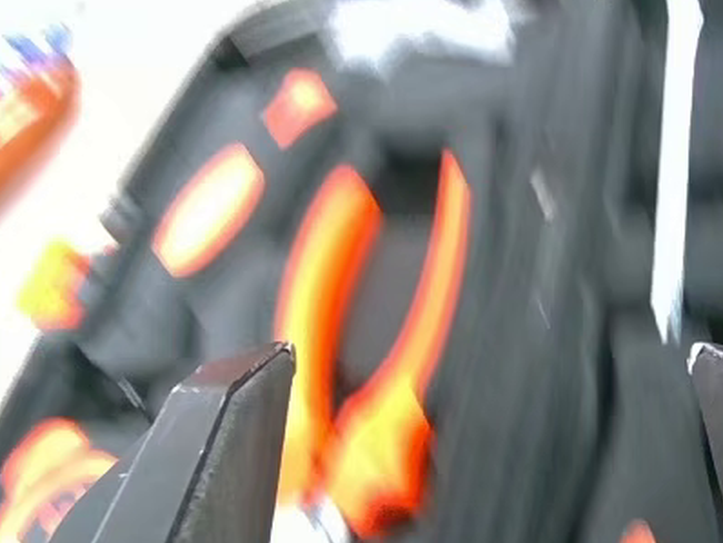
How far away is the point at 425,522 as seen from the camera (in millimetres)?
125

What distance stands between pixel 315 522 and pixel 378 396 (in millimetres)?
28

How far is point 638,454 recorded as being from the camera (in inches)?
4.59

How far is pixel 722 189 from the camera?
0.144m

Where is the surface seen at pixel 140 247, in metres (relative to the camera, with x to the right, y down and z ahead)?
(-0.065, -0.006, 0.220)

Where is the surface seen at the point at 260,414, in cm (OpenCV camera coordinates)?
(-1.2, 1.8, 8.8)

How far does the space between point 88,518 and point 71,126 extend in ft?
0.973

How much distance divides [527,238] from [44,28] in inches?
12.73

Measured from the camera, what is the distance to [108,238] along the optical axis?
23.0 centimetres

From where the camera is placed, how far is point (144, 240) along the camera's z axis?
22.2 centimetres

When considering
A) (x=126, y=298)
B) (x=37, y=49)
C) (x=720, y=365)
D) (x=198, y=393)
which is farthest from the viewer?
(x=37, y=49)

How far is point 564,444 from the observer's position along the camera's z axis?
0.409ft

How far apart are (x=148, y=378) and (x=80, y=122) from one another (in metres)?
0.188

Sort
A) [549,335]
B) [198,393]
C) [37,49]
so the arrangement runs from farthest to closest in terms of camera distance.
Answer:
1. [37,49]
2. [549,335]
3. [198,393]

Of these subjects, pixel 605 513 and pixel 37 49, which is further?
pixel 37 49

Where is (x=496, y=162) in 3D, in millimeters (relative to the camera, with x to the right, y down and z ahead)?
(33, -26, 172)

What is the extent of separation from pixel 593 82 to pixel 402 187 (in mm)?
56

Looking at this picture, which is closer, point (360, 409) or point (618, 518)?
point (618, 518)

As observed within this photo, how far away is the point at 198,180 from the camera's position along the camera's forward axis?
9.15 inches

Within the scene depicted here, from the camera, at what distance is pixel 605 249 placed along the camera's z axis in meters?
0.147

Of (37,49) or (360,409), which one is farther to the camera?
(37,49)

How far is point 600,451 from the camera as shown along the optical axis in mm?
122
